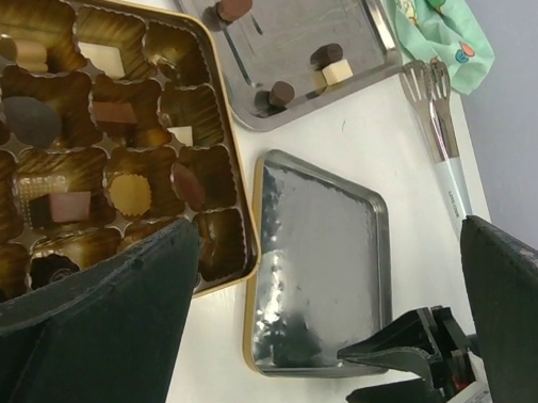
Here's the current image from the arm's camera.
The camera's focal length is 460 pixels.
In a straight line, how far is the silver metal tray at <319, 287> from the fingertips? (in centimetres) A rough figure will do. Spell it out. -> twenty-eight centimetres
From the wrist camera view, how far is the cream-white cube at <338, 71> from the fingertips? (in centimetres) A rough figure will do. Spell it out. -> thirty-eight centimetres
